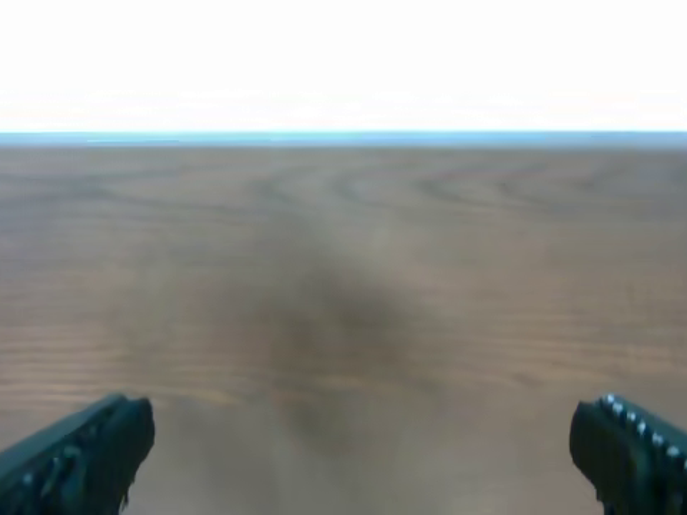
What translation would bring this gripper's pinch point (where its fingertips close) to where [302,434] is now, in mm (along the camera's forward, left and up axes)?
(295, 37, -114)

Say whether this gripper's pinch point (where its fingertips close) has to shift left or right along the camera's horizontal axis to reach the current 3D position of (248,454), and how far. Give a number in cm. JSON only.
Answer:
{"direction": "left", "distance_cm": 8.1}

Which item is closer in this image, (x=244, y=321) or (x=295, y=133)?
(x=244, y=321)

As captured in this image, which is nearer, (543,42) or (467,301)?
(467,301)

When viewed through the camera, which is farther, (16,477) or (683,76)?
(683,76)

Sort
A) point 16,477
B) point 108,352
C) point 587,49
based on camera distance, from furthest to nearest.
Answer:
point 587,49 > point 108,352 > point 16,477

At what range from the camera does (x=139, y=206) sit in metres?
0.531

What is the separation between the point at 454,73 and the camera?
21.71 inches

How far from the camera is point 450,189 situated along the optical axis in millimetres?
558

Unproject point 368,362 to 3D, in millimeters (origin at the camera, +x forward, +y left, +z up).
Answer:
(428, -23, -97)

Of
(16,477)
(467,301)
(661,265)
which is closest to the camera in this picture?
(16,477)

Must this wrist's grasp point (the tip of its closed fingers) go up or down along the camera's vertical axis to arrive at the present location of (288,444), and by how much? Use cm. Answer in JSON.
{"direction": "down", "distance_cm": 12.0}

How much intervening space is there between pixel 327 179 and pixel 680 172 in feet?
1.527

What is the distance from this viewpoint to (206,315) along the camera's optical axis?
1.486 feet

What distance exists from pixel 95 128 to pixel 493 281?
513 mm

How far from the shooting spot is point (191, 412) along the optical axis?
39.9cm

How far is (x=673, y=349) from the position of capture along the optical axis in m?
0.440

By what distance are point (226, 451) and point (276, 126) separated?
0.392 m

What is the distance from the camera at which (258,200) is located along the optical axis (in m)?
0.539

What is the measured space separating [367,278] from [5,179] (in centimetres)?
43.3

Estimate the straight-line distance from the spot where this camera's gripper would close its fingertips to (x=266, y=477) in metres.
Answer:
0.316

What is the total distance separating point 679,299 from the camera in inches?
18.62

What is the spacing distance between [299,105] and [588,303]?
0.403 metres

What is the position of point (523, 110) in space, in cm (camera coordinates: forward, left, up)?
(59.8, -23.6, 19.2)

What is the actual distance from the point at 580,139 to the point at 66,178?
2.142ft

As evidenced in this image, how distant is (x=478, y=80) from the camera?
56.0 centimetres

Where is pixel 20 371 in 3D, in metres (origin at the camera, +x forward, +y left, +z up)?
(0.417, 0.283, -0.100)
